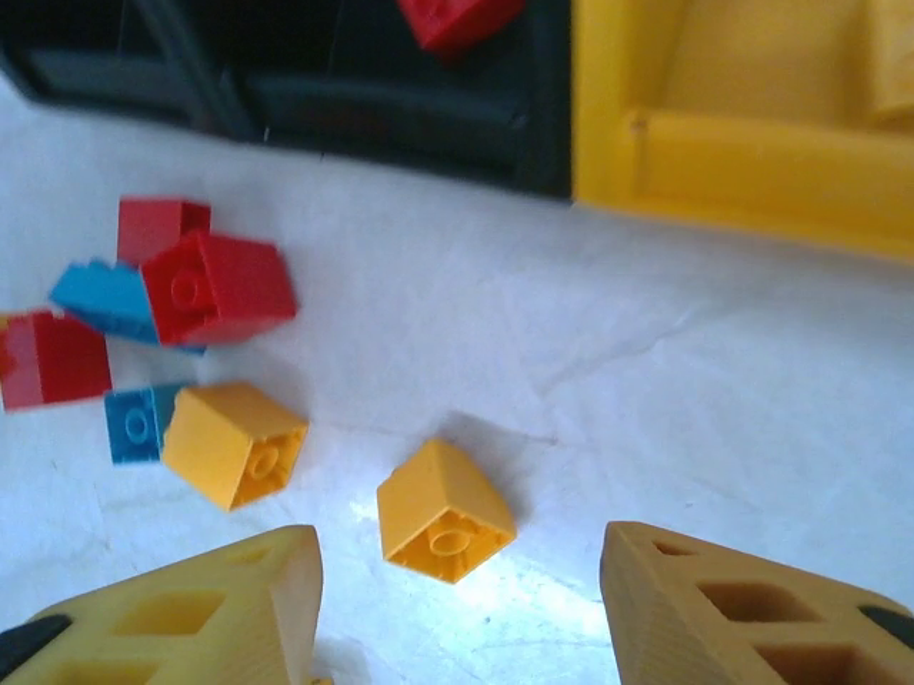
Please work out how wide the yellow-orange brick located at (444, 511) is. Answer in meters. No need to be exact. Somewhere near 0.04 m.
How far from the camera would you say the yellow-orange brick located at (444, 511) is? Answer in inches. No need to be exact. Roughly 7 in from the viewpoint.
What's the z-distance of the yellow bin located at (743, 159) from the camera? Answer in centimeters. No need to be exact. 12 cm from the camera.
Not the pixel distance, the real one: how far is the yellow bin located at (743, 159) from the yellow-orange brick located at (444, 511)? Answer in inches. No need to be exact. ~5 in
